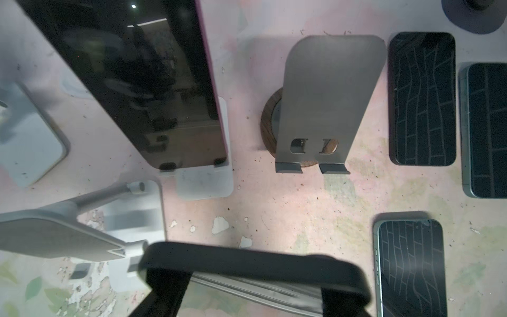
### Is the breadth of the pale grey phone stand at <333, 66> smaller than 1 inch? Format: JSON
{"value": false}

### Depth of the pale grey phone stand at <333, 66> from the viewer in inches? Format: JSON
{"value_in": 4.7}

